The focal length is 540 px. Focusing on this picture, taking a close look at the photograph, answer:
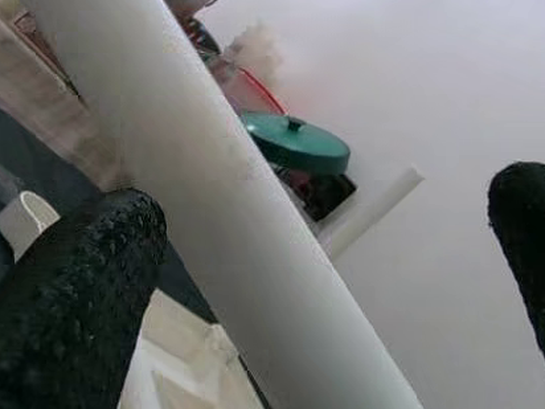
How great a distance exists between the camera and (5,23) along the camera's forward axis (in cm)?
112.5

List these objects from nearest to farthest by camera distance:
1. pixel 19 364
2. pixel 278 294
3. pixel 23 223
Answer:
1. pixel 19 364
2. pixel 278 294
3. pixel 23 223

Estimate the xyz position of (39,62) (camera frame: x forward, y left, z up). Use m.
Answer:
(1.161, 0.505, 0.308)

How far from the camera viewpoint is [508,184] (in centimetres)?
9.4

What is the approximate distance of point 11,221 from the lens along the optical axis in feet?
1.84

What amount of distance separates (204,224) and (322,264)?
0.087 feet

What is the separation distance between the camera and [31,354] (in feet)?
0.20

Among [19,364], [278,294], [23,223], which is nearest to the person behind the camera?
[19,364]

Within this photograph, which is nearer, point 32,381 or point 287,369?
point 32,381

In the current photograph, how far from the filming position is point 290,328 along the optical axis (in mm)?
112

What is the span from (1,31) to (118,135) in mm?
1161

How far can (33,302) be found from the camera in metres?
0.07

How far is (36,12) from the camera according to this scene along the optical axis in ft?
0.41

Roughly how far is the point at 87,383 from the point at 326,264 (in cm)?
5.8

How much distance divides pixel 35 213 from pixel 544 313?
578 mm

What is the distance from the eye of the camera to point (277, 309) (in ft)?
0.37

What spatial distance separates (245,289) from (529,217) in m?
0.06

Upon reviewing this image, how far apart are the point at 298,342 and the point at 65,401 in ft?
0.18

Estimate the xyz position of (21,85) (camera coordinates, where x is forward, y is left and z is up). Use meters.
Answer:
(1.160, 0.538, 0.257)

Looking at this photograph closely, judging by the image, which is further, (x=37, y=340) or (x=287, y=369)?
(x=287, y=369)

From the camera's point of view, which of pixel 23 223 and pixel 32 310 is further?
pixel 23 223

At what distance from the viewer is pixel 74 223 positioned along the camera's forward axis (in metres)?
0.08

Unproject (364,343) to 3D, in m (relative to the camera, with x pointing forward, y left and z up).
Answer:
(0.115, -0.019, -0.029)
